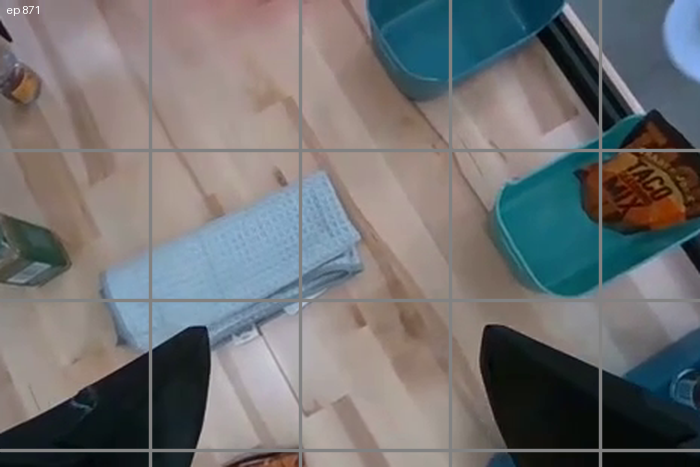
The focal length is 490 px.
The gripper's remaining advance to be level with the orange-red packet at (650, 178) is 25.9 cm.
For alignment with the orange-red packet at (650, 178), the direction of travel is right.
